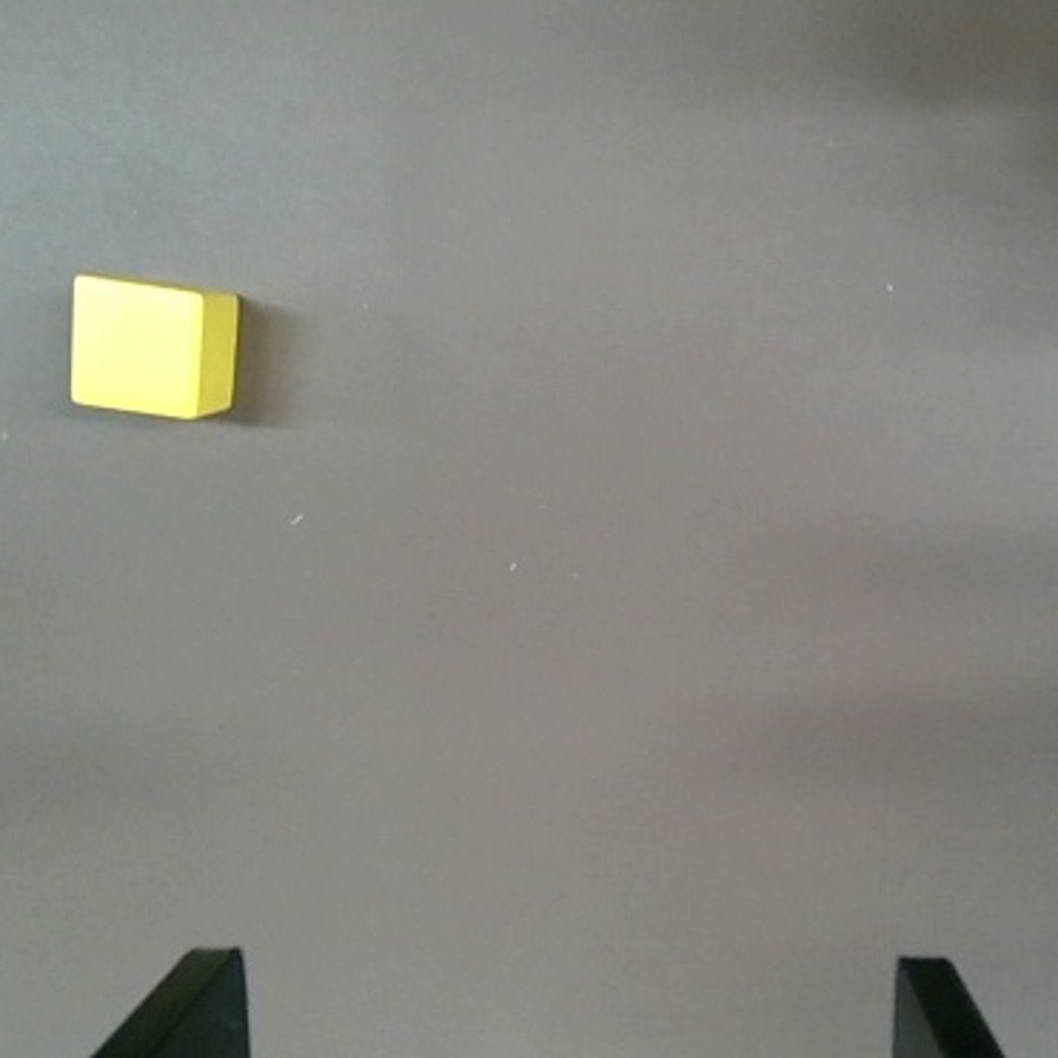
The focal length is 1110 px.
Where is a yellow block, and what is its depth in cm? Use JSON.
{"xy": [149, 343], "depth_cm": 42.4}
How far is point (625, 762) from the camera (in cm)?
53.2
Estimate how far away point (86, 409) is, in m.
0.480
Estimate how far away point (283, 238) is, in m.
0.467
